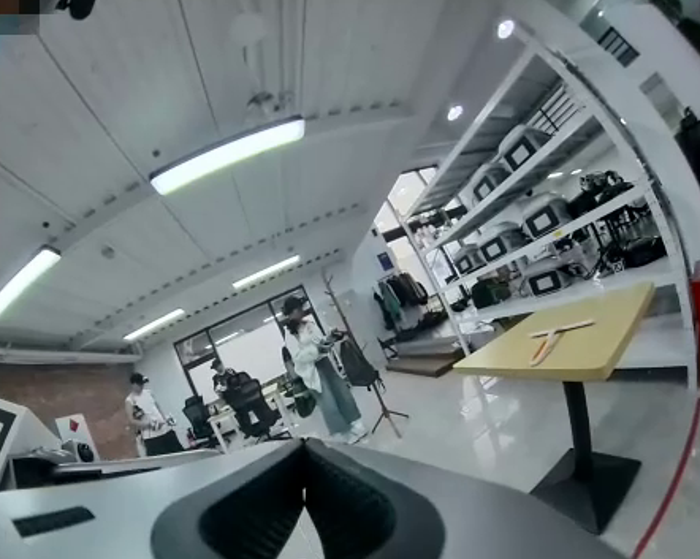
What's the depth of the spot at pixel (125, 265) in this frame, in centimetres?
209cm
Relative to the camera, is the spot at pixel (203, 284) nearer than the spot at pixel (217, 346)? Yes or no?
yes
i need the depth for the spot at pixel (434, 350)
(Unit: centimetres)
361cm
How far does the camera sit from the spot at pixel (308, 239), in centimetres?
413cm
